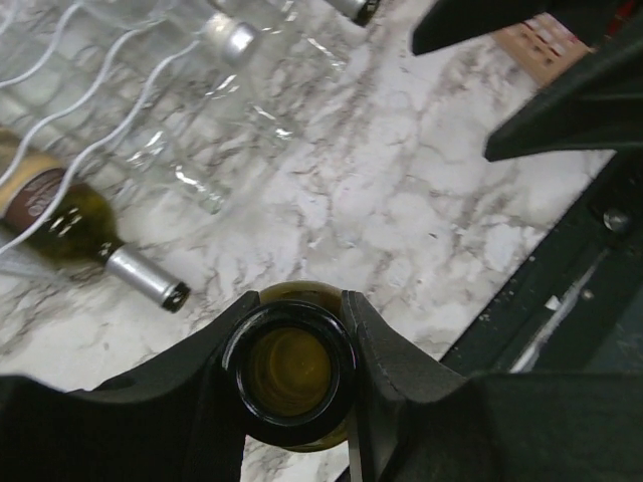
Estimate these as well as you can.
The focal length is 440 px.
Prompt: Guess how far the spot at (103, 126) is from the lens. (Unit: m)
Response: 0.433

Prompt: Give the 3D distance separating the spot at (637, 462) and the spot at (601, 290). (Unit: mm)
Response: 549

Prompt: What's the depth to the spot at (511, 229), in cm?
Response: 48.8

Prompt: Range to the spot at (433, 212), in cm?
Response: 47.5

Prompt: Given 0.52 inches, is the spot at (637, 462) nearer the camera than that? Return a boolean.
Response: false

